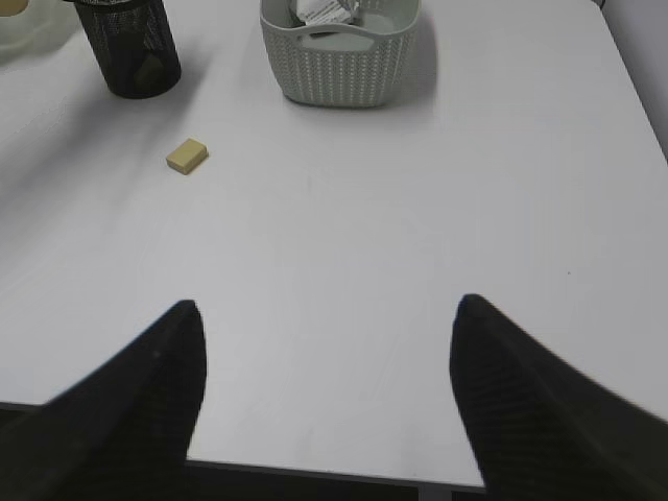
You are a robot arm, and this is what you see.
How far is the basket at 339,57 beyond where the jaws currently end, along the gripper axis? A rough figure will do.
0.39 metres
